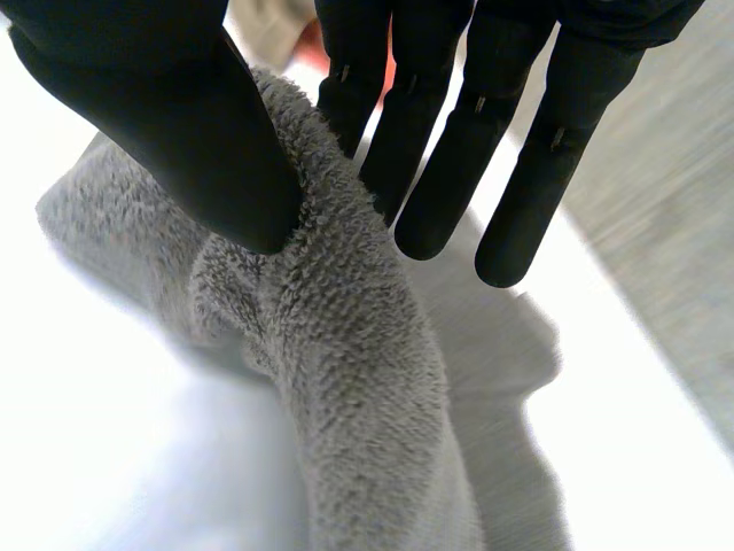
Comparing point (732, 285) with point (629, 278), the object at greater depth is point (629, 278).
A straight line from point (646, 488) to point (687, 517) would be 43 mm long.
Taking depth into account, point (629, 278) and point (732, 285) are 110 mm apart.
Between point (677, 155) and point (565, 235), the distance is 162 mm.
